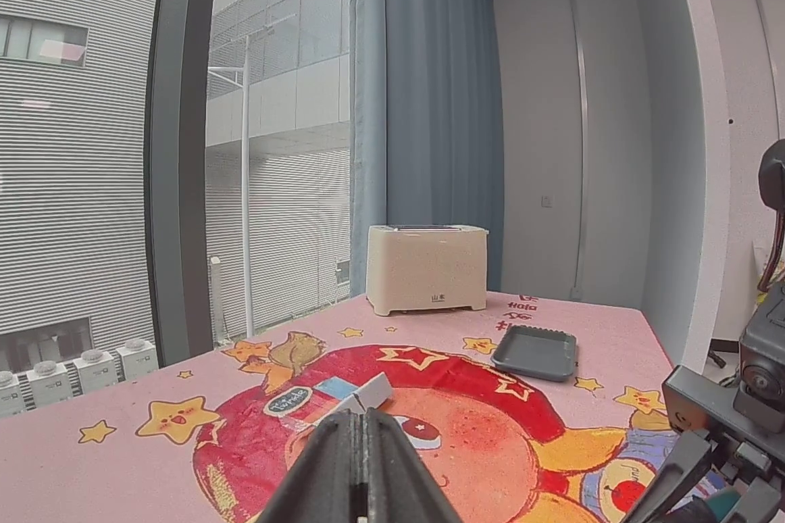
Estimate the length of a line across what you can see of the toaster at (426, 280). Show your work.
Real span ≈ 15.5 cm
Endpoints: (426, 227), (426, 309)
Apparent span = 309 − 227 = 82 px
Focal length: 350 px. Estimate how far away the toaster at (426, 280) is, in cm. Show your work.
Distance from the camera = focal length × real span ÷ apparent span = 350 × 15.5 ÷ 82 = 66.2 cm
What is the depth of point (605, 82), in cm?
215.5
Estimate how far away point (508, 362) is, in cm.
43.7
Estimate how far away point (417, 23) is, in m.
1.104
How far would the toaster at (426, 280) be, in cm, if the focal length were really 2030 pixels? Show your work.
Distance from the camera = focal length × real span ÷ apparent span = 2030 × 15.5 ÷ 82 = 383.7 cm
